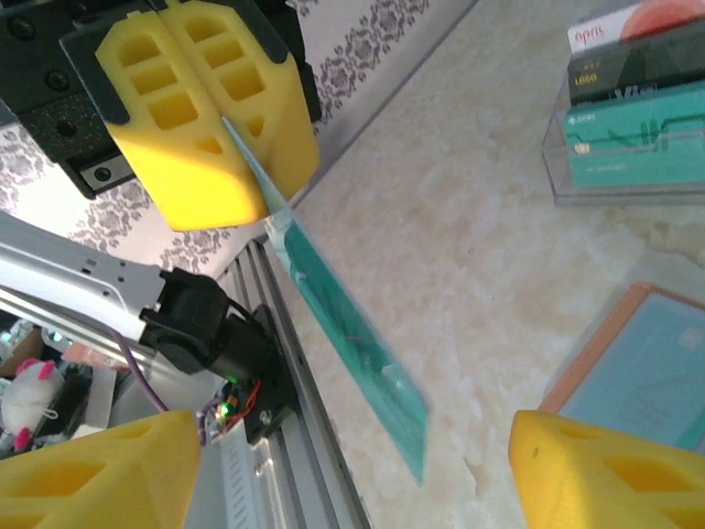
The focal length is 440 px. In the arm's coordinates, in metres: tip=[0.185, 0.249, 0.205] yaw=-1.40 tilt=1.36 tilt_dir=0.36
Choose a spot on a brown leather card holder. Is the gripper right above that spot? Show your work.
Brown leather card holder: pixel (650, 365)
Spot straight below the gripper: below the image
Error right in the image ~ 0.050 m
Error up in the image ~ 0.088 m
Image right, in the arm's axes = (cos(yaw), sin(yaw)) = (cos(-1.40), sin(-1.40)) = (0.170, -0.985)
Image up, in the arm's axes = (-sin(yaw), cos(yaw)) = (0.985, 0.170)
Move = error right * image right + error up * image up = 0.050 * (0.170, -0.985) + 0.088 * (0.985, 0.170) = (0.095, -0.034) m
Target = tip + move = (0.185, 0.249) + (0.095, -0.034) = (0.280, 0.215) m
Distance to move = sqrt(0.095**2 + (-0.034)**2) = 0.101 m
Lined up (within 0.02 m)? 0.101 >= 0.02, so no
